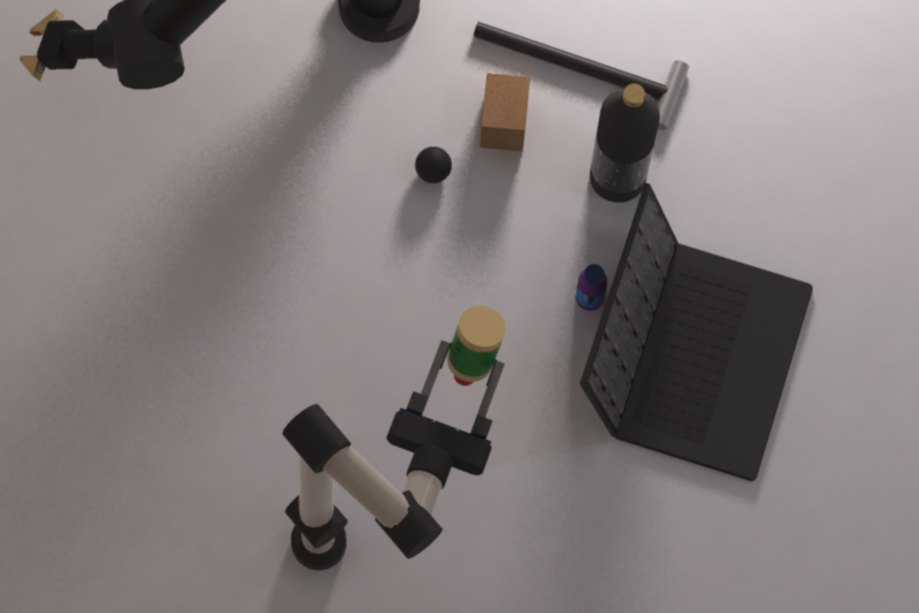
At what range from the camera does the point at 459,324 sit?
3.776 m

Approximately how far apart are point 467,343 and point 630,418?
1.564ft

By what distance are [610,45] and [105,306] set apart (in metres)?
0.886

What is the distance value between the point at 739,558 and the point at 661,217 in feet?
1.695

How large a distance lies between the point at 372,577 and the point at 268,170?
660 millimetres

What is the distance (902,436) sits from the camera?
4.175m

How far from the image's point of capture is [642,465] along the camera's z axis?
415.1 cm

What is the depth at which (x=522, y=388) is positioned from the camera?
13.738 feet

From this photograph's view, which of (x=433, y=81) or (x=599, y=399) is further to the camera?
(x=433, y=81)

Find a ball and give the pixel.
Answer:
(433,165)

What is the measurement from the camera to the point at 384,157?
4309 mm

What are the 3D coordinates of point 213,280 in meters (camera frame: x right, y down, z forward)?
(-0.371, -0.040, 4.235)

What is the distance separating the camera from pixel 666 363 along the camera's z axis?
13.753 ft

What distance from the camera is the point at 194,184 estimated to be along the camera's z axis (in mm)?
4287

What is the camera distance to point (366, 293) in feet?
13.888

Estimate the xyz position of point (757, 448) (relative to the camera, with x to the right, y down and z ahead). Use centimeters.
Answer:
(44.2, 21.1, 415.1)
